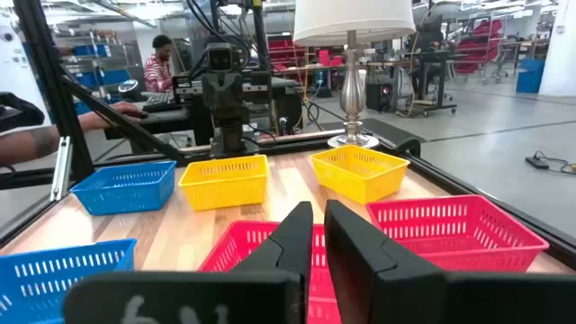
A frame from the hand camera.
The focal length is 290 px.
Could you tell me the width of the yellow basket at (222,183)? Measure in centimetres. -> 14.2 cm
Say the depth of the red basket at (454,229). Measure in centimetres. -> 38.2 cm
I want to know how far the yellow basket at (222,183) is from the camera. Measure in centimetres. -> 49.9 cm
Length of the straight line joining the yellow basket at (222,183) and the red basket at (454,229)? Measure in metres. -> 0.355 m
